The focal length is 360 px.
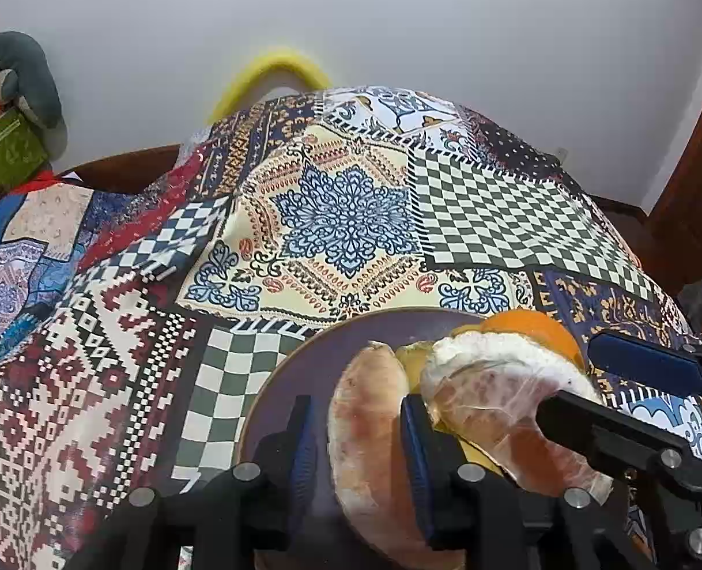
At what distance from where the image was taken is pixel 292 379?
166mm

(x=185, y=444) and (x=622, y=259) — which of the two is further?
(x=622, y=259)

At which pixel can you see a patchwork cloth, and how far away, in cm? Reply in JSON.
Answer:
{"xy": [338, 221], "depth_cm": 29.8}

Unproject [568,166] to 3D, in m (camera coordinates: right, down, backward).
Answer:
(1.072, -0.615, -1.461)

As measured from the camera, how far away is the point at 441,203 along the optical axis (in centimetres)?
33.5

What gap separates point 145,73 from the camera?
92.4 cm

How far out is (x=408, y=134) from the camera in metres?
0.381

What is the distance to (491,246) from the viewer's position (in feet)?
0.892

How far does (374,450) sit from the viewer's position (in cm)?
12.5

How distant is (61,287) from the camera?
45.3 centimetres

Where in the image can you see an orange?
(529, 327)

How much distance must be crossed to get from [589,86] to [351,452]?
173.0 centimetres

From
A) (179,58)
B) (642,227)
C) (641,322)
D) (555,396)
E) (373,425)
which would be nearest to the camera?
(555,396)

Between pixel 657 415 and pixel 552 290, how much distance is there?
0.124m

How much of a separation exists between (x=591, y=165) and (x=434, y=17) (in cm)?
112.0

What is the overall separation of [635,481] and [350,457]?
10.6cm

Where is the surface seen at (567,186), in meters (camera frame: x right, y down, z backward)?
(0.307, -0.148, -0.426)

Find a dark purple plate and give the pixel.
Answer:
(291,393)

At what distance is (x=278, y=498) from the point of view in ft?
0.225

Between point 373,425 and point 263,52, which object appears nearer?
point 373,425
